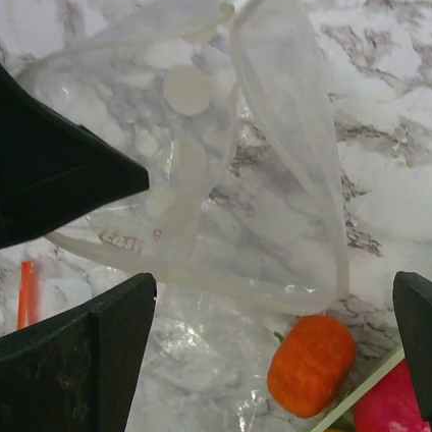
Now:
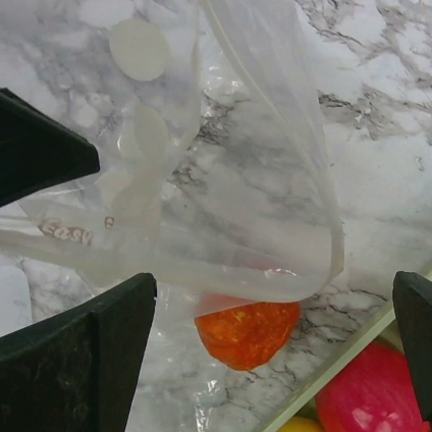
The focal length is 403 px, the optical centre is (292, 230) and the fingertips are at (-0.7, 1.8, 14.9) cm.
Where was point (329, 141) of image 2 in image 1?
[365, 168]
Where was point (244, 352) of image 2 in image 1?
[284, 365]
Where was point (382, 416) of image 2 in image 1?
[417, 429]
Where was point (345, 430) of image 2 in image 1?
out of view
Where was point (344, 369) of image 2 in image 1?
[380, 382]
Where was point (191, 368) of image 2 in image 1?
[234, 379]
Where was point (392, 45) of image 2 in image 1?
[428, 79]
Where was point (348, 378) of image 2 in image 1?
[385, 391]
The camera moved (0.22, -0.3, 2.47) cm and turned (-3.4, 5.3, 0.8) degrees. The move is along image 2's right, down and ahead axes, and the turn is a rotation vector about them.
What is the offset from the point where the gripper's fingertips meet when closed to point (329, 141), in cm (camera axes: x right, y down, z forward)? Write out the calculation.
Match in image 1: (365, 168)
Lens distortion: small
Without the rotation = (365, 168) rotated by (3.4, -5.3, -0.8) degrees = (327, 143)
Shift in x = 327 − 329 = -2 px, too small to triangulate
Depth by eye ≈ 33.3 cm
Right of the camera = (x − centre x) × depth / focal length = (329 − 292) × 33.3 / 403 = 3.1 cm
Down from the camera = (y − centre y) × depth / focal length = (141 − 230) × 33.3 / 403 = -7.4 cm
From the fingertips = (right, down, depth) − fingertips = (3.1, -7.4, 33.3) − (-0.7, 1.8, 14.9) = (3.8, -9.2, 18.4) cm
If I closed now, would that point be between the fingertips? no
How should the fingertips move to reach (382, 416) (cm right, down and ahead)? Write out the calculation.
Match in image 1: (417, 429)
Lens distortion: small
Without the rotation = (417, 429) rotated by (3.4, -5.3, -0.8) degrees = (377, 394)
Shift in y = 394 − 416 = -22 px
Pixels from centre = 394 − 230 = 164 px
Depth = (focal length × move down − pixels from centre × move ahead) / shift = (403 × (-0.3) − 164 × 2.47) / (-22) = (-120.9 − 405.08) / (-22) = -525.98 / (-22) = 23.9 cm
Right of the camera ≈ 5.4 cm
Down from the camera ≈ 11.2 cm
From the fingertips = (right, down, depth) − fingertips = (5.4, 11.2, 23.9) − (-0.7, 1.8, 14.9) = (6.1, 9.4, 9.0) cm
If I closed now, would that point be between the fingertips? no
